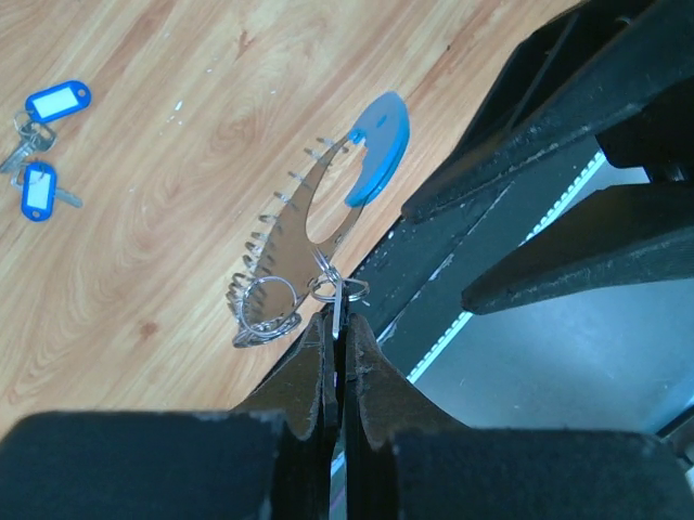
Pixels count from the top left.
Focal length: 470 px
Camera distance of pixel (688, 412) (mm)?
603 millimeters
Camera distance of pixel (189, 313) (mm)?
428 millimeters
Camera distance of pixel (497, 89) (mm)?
161 millimeters
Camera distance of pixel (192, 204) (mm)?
406 millimeters
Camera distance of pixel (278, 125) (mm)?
407 millimeters
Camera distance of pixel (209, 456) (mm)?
31 millimeters
